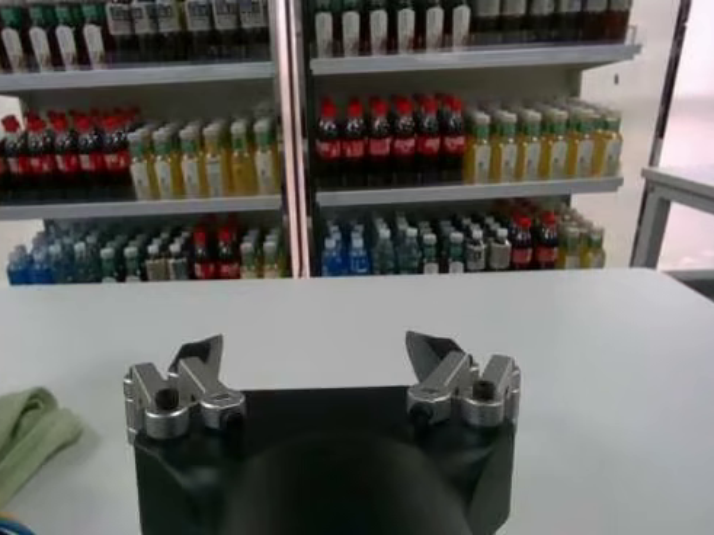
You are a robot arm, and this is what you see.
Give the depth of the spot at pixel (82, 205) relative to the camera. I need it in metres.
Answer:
Approx. 1.29 m
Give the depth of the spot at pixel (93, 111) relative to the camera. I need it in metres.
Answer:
Approx. 1.46 m
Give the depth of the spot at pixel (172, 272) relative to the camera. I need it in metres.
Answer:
Approx. 1.38 m
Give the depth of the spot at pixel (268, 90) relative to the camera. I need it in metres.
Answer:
Approx. 1.51 m
